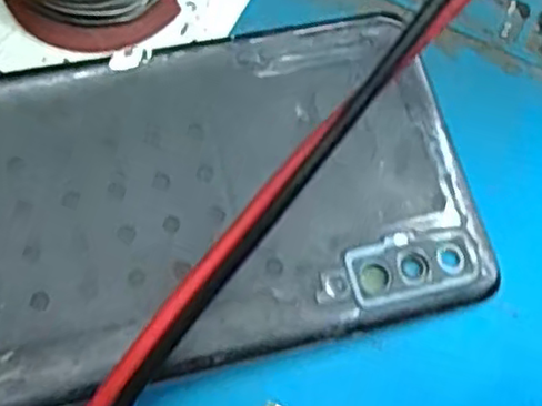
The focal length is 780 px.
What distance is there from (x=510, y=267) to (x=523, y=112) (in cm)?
3.9

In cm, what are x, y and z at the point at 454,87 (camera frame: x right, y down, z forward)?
(4.4, -2.8, 19.0)

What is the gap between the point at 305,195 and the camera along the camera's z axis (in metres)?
0.176

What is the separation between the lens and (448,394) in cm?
17.1

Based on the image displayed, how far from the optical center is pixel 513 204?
184 millimetres

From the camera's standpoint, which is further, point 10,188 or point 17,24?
point 17,24

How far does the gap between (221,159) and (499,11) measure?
0.267 ft

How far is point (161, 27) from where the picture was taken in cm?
19.3

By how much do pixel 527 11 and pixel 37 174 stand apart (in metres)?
0.126

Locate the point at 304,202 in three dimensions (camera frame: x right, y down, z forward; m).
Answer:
(0.007, 0.000, 0.175)

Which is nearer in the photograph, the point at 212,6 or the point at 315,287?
the point at 315,287

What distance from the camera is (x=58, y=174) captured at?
6.53 inches

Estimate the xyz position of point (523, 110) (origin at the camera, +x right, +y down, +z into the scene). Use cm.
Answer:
(6.1, -2.3, 19.1)

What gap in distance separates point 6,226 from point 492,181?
0.110 m

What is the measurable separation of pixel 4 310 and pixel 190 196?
0.148 feet

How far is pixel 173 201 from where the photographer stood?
0.557 feet

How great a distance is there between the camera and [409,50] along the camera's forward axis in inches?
5.34

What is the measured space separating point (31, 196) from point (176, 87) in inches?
1.60

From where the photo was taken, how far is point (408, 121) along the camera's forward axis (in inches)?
7.32

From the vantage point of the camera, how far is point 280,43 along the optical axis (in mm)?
186
